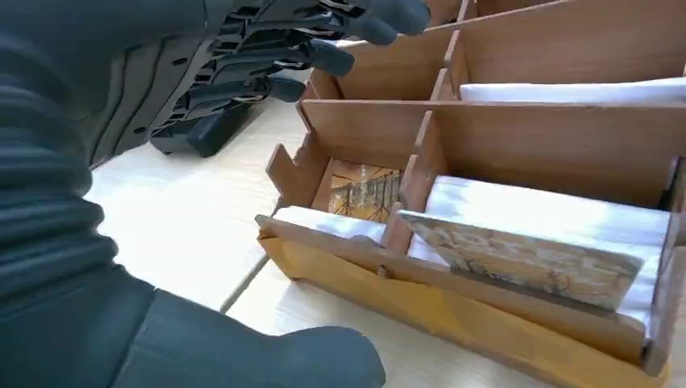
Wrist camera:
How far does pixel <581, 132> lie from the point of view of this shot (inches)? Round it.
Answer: It's about 6 inches away.
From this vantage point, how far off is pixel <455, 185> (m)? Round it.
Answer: That's 0.18 metres.
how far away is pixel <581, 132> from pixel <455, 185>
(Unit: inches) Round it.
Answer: Around 2 inches.
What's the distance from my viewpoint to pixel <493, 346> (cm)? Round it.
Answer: Roughly 16 centimetres.
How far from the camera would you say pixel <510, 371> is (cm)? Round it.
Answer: Around 17 centimetres.
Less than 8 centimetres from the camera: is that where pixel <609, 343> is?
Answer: no
